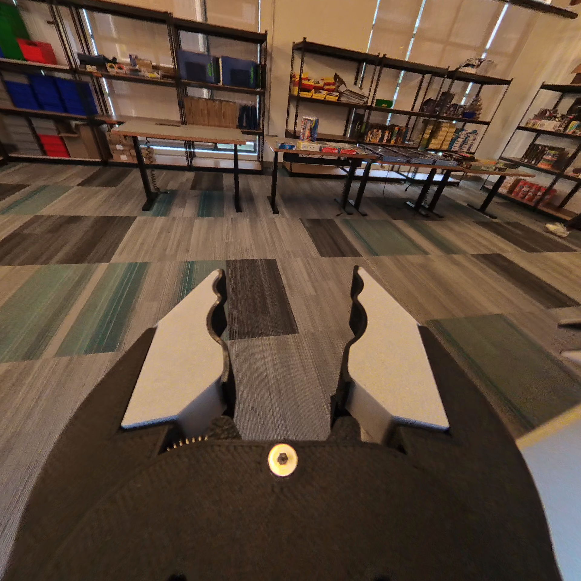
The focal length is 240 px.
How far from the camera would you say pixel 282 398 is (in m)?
1.27

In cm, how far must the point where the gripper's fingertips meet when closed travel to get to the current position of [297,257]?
221.0

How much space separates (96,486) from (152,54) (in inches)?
210.31

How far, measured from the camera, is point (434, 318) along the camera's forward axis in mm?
1891

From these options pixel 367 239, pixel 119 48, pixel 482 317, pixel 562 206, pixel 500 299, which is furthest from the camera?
pixel 562 206

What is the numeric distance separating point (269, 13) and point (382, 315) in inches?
209.35

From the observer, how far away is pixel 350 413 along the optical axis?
0.240 feet

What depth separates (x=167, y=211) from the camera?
281.5cm

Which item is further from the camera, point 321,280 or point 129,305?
point 321,280

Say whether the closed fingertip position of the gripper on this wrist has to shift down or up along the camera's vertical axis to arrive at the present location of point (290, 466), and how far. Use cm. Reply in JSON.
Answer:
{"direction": "down", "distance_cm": 5.1}

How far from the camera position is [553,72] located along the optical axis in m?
4.50

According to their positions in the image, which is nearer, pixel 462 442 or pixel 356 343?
pixel 462 442

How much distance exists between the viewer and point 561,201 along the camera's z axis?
431.4cm

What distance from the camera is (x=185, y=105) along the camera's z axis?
11.889 ft

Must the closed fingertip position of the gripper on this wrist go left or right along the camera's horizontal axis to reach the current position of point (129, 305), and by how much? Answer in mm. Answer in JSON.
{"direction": "left", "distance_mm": 1086}

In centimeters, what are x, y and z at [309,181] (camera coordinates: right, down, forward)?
(34.5, -196.1, 438.3)

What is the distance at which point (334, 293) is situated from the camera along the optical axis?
6.527ft

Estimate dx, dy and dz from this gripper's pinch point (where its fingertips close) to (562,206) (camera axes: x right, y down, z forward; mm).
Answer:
(4854, -1485, 4199)

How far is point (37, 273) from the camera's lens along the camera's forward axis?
178.3cm

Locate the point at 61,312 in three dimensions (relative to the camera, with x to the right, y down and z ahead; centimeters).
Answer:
(-144.4, 13.7, 153.9)

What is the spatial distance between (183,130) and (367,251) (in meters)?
2.29

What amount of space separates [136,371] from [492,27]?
23.112 feet

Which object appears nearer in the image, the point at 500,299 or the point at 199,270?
the point at 199,270

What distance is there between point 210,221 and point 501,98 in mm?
6319

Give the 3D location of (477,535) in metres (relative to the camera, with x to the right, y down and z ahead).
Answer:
(0.031, 0.041, 0.041)

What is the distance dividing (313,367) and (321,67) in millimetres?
4917

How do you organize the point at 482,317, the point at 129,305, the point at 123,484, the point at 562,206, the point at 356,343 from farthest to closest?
1. the point at 562,206
2. the point at 482,317
3. the point at 129,305
4. the point at 356,343
5. the point at 123,484
